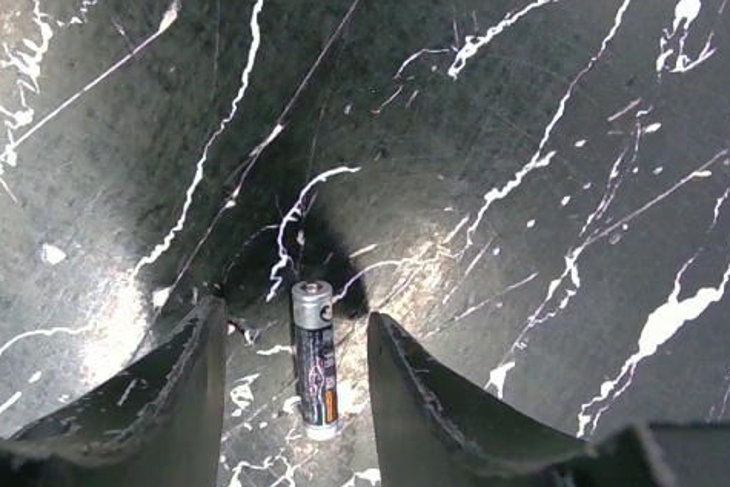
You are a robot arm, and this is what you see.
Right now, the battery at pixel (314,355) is 0.7 cm from the gripper tips.
